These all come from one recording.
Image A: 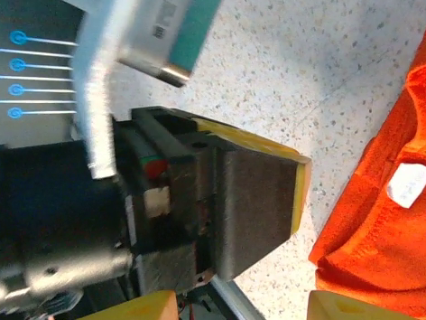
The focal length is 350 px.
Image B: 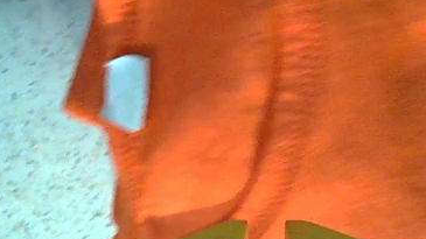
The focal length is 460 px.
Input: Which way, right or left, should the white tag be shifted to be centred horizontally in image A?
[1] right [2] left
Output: 2
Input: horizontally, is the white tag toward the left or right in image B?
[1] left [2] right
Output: 1
